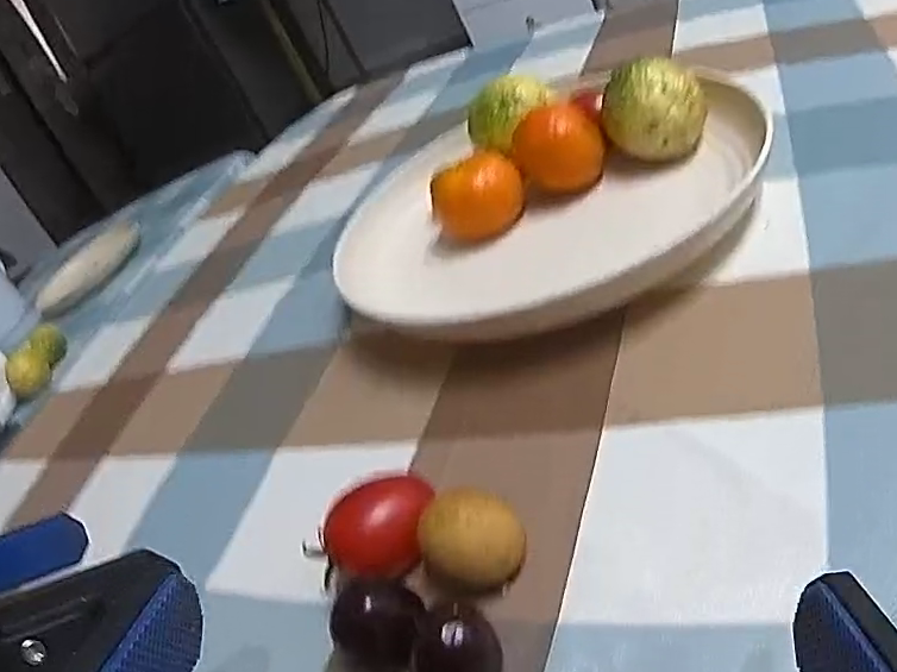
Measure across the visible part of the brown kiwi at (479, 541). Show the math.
Physical size ≈ 2.8 cm
Opposite edges: (419, 541), (527, 541)
Apparent size = 527 - 419 = 108 px
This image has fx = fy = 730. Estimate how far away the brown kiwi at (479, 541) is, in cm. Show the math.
Depth = focal length × physical size / apparent size = 730 × 2.8 / 108 = 18.9 cm
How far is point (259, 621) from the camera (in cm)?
21.8
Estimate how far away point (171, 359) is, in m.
0.395
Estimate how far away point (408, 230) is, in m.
0.358
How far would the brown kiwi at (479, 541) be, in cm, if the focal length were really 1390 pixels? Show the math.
Depth = focal length × physical size / apparent size = 1390 × 2.8 / 108 = 36.0 cm
